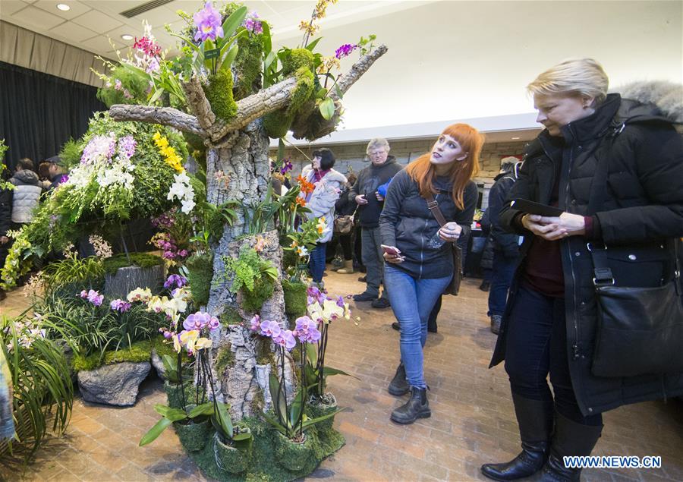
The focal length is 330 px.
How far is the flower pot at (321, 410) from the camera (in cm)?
183.6
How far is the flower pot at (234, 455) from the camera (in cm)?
154.4
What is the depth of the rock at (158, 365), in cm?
231.1
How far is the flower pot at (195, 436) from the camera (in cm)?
167.6
